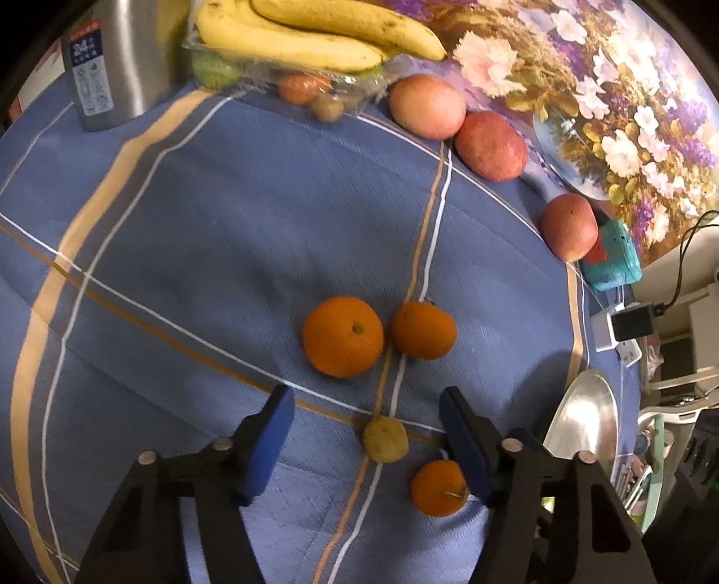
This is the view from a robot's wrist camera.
The camera sees the small orange near (438, 488) at a depth of 4.9 inches.
In this image, the depth of the spot at (538, 399) is roughly 7.8 inches.
The camera's distance to the small yellowish fruit near (385, 439) comes out to 5.1 inches.
A straight line from the small yellowish fruit near (385, 439) to the spot at (538, 399) would be 6.3 inches long.
From the lens, the spot at (401, 442) is about 5.1 inches away.
